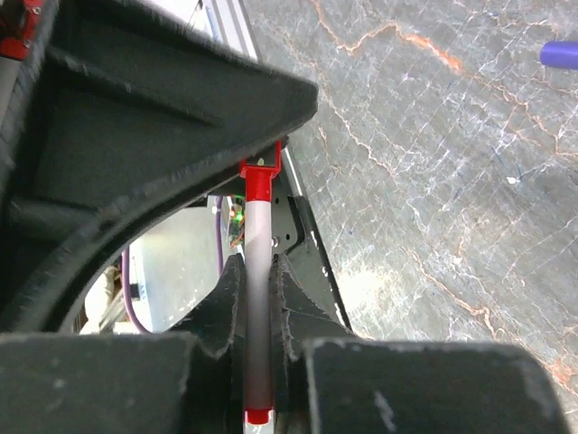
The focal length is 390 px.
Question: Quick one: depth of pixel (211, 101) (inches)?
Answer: Pixel (211, 101) sits about 4.6 inches away.

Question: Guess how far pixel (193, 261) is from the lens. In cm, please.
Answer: Its depth is about 55.9 centimetres.

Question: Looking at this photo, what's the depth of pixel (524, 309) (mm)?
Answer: Its depth is about 227 millimetres.

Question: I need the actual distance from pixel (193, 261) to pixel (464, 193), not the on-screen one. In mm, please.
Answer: Approximately 401 millimetres.

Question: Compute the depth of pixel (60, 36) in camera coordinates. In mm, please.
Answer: 94 millimetres, roughly.

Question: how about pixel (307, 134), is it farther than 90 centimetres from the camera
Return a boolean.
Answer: false

